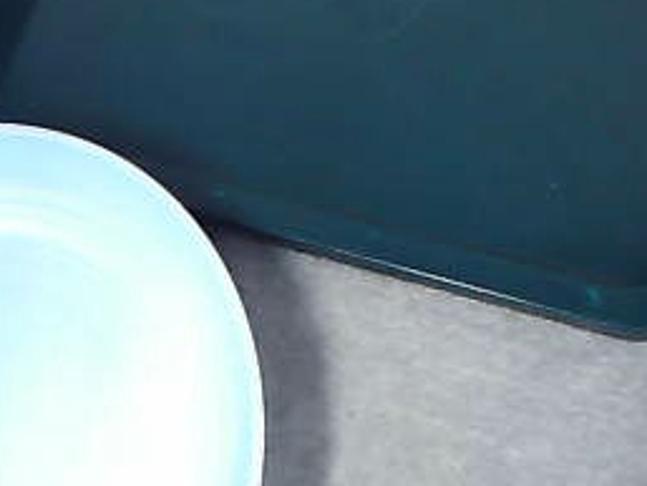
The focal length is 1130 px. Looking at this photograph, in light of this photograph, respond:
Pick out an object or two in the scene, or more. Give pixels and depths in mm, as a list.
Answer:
- flat black rectangular tray (386,18): 341 mm

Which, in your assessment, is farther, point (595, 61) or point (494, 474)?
point (595, 61)

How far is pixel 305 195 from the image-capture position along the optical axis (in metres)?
0.33

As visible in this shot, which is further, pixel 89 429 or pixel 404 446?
pixel 89 429

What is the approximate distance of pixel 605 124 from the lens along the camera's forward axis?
0.32m

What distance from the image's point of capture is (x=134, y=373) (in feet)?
1.06

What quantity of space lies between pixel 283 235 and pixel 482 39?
0.259 ft

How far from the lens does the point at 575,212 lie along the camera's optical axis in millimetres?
308

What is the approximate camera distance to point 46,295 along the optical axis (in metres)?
0.34

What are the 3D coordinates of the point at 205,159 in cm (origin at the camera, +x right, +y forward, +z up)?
(-3.5, 33.9, 2.5)

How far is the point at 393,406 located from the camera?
0.998 ft

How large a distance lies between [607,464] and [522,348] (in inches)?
1.41

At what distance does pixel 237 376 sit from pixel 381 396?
3.9 cm

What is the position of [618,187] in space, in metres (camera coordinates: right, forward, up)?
(0.076, 0.308, 0.014)

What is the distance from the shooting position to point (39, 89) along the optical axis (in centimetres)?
36.3

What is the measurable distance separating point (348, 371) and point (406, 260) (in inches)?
1.34

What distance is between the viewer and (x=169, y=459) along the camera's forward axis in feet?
1.02

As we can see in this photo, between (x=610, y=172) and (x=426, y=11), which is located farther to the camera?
(x=426, y=11)
